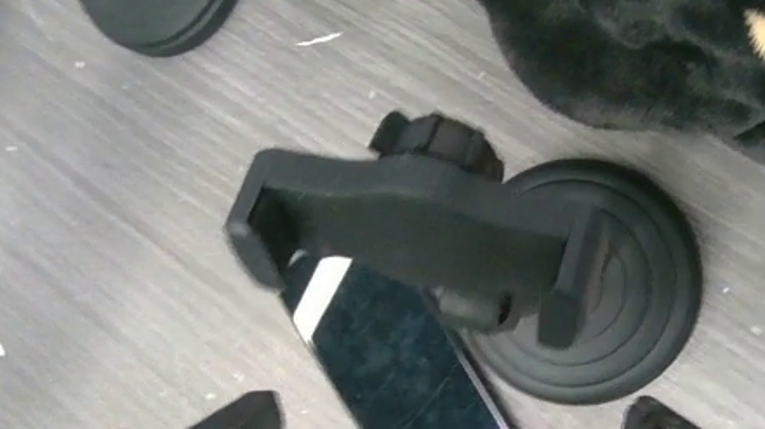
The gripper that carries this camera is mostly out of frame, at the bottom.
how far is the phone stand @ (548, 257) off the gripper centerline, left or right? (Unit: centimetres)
Roughly 2.1 cm to the right for the phone stand @ (548, 257).
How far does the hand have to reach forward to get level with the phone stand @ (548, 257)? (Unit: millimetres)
I'd say 25 mm.
